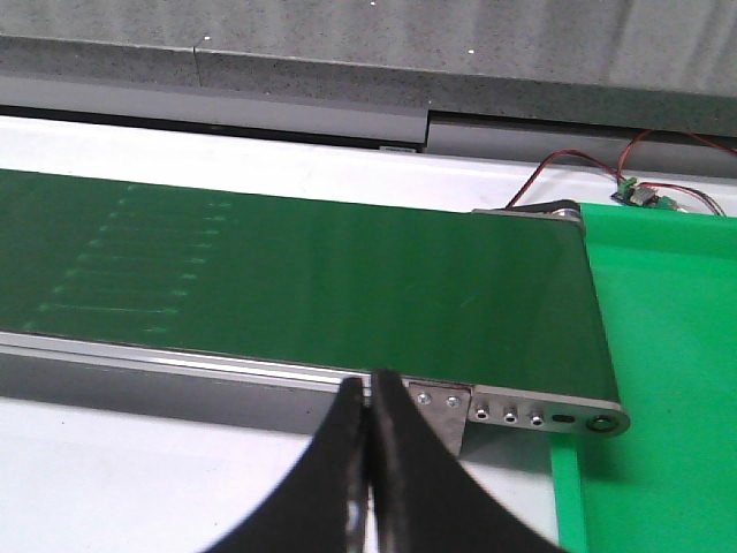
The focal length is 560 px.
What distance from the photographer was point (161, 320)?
12.69 inches

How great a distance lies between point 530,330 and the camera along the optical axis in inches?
12.57

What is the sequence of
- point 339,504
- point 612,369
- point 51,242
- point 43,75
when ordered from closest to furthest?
point 339,504
point 612,369
point 51,242
point 43,75

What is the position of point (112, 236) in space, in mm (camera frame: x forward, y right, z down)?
(369, -170, -18)

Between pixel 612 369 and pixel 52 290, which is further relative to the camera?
pixel 52 290

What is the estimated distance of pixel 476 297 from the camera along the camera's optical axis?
0.336 metres

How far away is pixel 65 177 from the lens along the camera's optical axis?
0.412m

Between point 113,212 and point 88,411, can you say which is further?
point 113,212

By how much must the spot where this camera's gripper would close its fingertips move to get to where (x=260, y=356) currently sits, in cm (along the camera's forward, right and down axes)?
(19.1, -6.2, 1.8)

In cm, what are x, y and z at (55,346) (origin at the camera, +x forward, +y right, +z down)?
(31.5, -17.6, 4.5)

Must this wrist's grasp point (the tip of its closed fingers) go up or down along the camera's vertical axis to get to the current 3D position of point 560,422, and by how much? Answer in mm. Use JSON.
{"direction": "down", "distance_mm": 49}

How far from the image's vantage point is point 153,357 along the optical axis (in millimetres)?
312

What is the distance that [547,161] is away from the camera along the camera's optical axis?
50.5 centimetres

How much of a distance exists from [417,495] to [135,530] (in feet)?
0.957

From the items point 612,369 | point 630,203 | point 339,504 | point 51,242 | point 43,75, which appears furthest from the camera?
point 43,75

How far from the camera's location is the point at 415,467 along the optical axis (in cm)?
7.9

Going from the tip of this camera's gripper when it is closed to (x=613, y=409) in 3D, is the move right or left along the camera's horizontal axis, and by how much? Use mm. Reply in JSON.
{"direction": "right", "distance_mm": 119}

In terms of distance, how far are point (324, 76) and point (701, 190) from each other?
346mm

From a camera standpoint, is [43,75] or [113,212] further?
[43,75]

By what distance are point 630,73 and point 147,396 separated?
1.474 feet

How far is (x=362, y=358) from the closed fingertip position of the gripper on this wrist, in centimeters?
19.1

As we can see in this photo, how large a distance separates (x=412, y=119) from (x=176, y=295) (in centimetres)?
28.6

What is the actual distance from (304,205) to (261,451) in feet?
0.536

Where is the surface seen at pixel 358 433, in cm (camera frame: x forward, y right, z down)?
(8.9, -0.2, 2.7)

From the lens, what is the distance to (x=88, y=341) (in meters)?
0.312

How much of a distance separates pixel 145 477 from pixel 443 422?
0.569 ft

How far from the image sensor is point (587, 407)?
28.5cm
